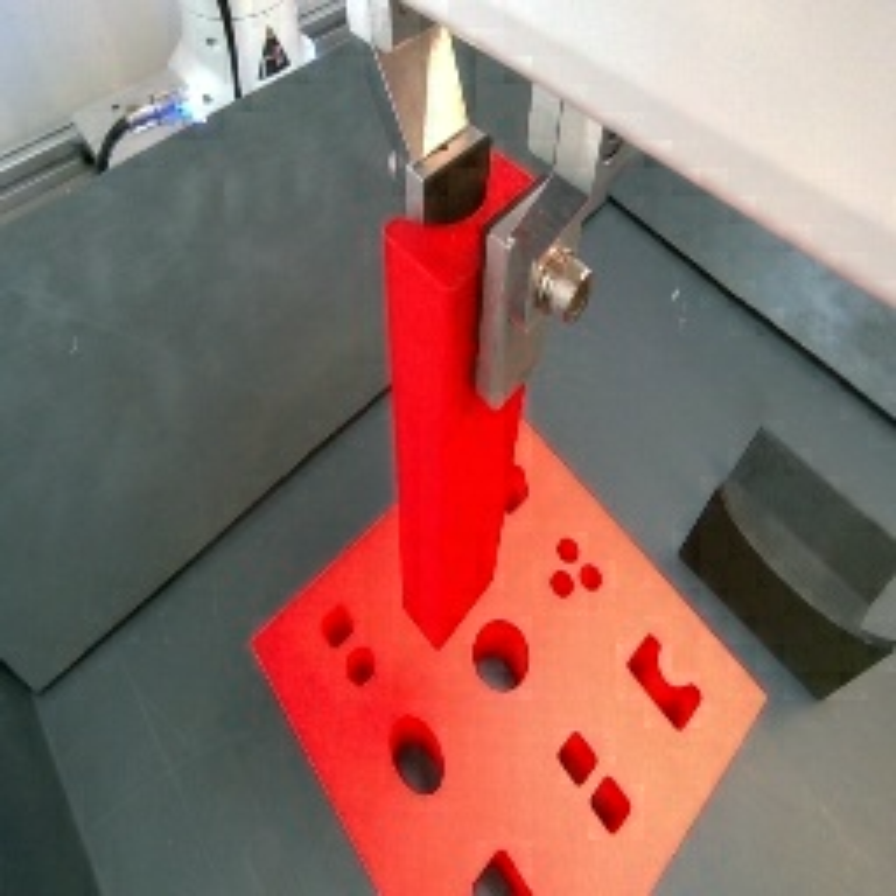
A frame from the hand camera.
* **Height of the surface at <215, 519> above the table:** 0.017 meters
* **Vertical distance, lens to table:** 0.383 meters
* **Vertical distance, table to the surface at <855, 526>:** 0.032 meters
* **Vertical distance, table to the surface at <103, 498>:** 0.077 meters
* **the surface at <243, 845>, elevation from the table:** 0.000 meters
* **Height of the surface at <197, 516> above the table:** 0.028 meters
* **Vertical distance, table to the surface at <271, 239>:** 0.131 meters
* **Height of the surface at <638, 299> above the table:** 0.000 meters
